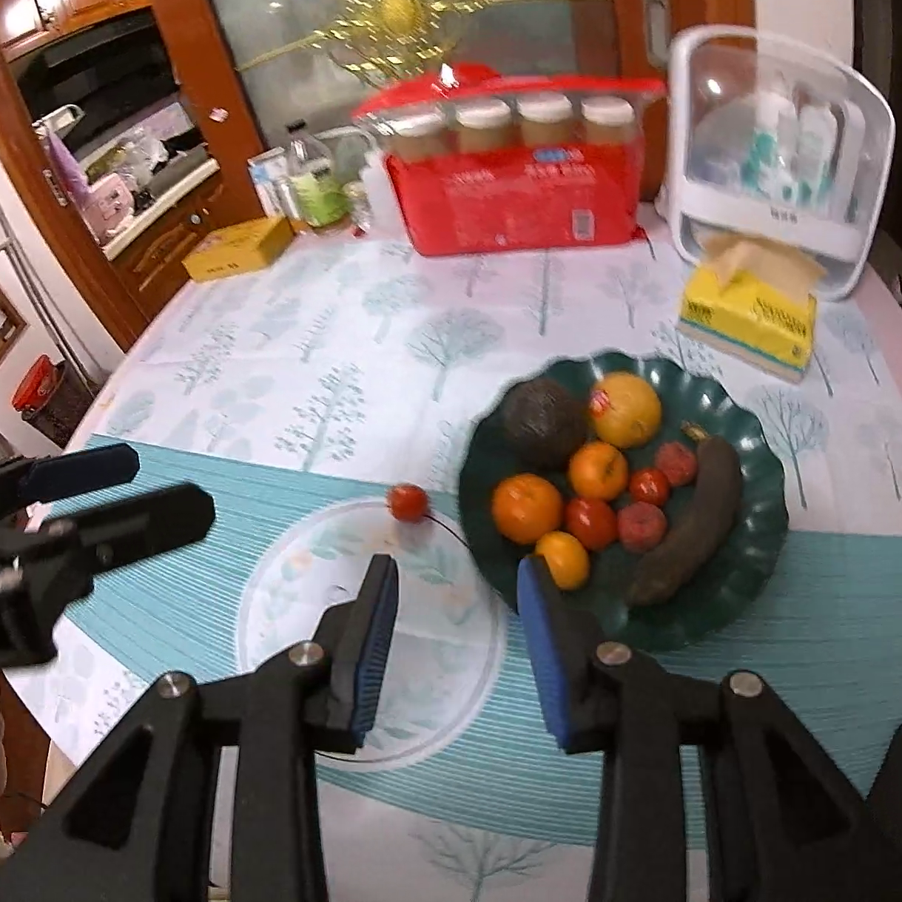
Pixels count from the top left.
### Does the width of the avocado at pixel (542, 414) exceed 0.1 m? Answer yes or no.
No

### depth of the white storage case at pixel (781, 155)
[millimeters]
317 mm or so.

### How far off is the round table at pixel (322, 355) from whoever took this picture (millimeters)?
Estimated at 450 mm.

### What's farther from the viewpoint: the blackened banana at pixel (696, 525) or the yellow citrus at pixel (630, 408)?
I'd go with the yellow citrus.

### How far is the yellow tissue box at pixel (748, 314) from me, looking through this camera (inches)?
I'd say 12.6 in.

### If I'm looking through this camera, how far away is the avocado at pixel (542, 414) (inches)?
About 11.5 in.

